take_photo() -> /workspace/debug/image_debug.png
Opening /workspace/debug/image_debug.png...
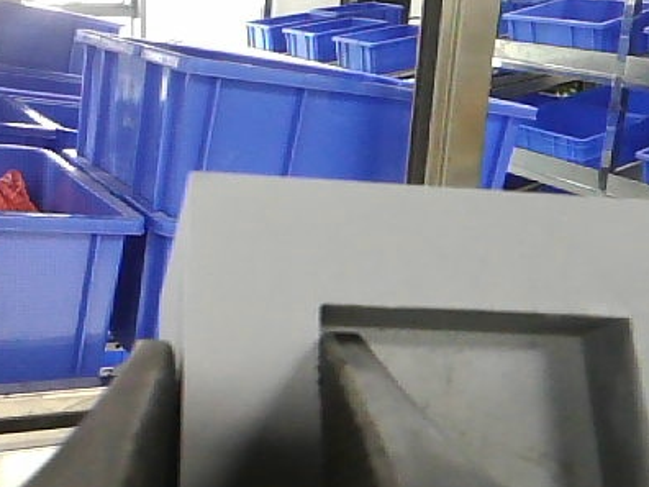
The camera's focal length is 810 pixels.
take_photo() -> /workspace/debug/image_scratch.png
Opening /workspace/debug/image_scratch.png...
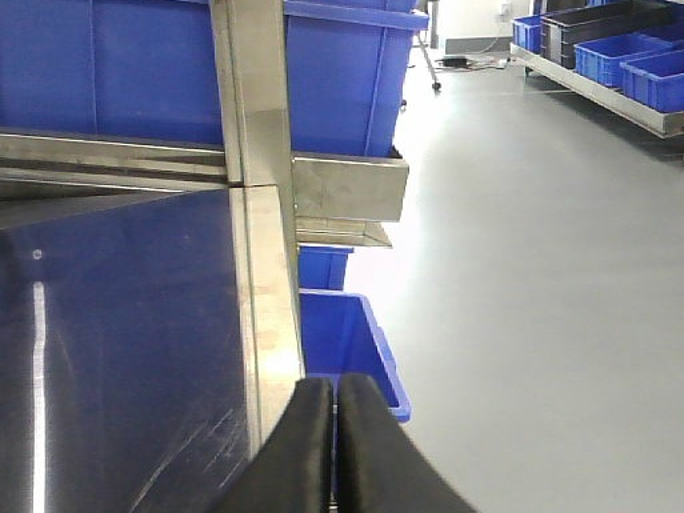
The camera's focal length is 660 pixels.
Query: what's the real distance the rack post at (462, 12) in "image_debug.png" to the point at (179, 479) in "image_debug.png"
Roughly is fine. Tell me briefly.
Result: About 71 cm, straight-line.
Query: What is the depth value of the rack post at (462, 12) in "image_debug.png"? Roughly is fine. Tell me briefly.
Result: Depth: 77 cm.
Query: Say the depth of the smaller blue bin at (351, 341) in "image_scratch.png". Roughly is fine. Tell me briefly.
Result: I'd estimate 127 cm.
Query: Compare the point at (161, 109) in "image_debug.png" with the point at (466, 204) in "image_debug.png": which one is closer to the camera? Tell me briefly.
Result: It looks like the point at (466, 204) in "image_debug.png" is nearer.
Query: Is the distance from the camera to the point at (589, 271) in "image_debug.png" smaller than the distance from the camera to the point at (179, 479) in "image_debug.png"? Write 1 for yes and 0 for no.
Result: 0
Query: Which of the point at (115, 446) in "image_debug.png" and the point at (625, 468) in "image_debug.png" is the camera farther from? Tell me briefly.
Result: It's the point at (625, 468) in "image_debug.png".
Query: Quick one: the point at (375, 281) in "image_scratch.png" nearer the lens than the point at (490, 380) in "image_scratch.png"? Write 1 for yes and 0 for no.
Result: 0
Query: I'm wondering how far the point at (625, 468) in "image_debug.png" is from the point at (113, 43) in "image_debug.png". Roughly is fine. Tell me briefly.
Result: About 84 cm, straight-line.
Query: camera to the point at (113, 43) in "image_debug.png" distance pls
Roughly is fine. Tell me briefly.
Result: Roughly 88 cm.
